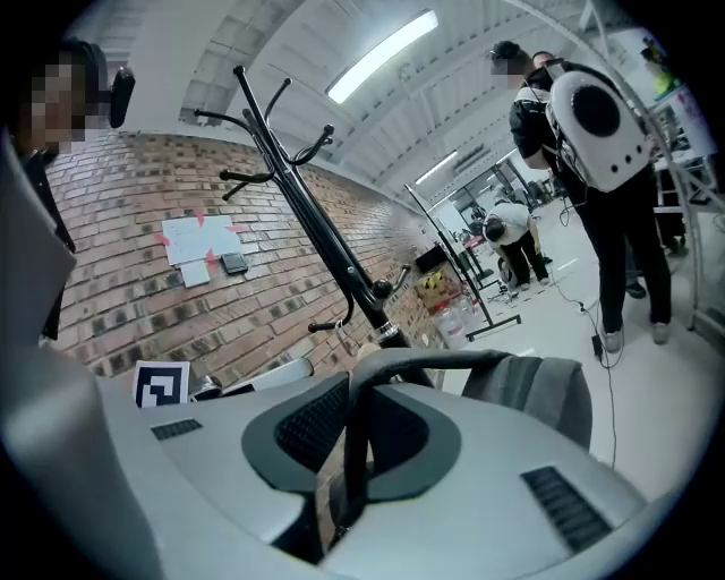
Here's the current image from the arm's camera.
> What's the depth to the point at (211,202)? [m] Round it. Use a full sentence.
Seen from the camera, the point at (211,202) lies at a depth of 0.59 metres.
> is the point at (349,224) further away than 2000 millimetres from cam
no
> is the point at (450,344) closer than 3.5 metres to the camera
yes
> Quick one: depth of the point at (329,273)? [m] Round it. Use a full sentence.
The point at (329,273) is at a depth of 0.97 metres.
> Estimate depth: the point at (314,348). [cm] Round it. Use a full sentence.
The point at (314,348) has a depth from the camera of 69 centimetres.
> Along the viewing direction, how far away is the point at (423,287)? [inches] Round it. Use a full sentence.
The estimated depth of the point at (423,287) from the camera is 69 inches.
